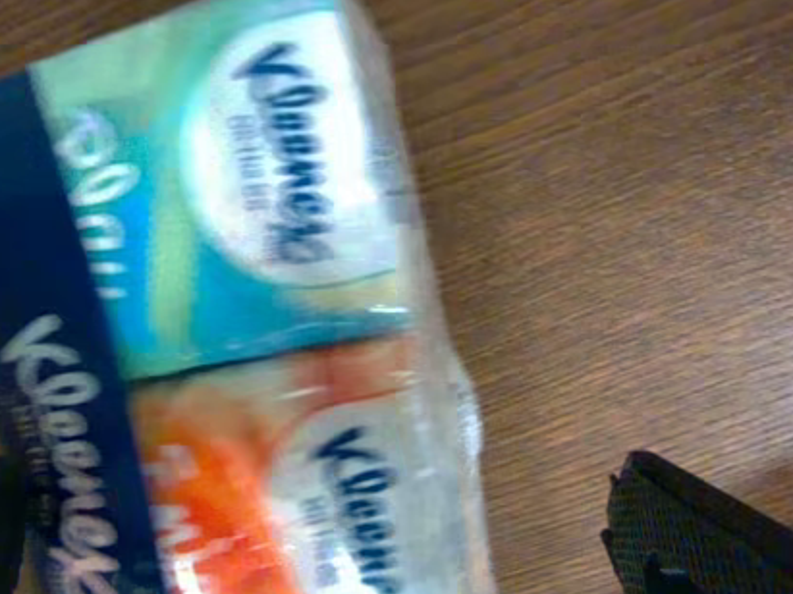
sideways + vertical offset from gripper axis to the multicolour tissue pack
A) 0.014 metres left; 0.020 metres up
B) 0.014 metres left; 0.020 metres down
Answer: A
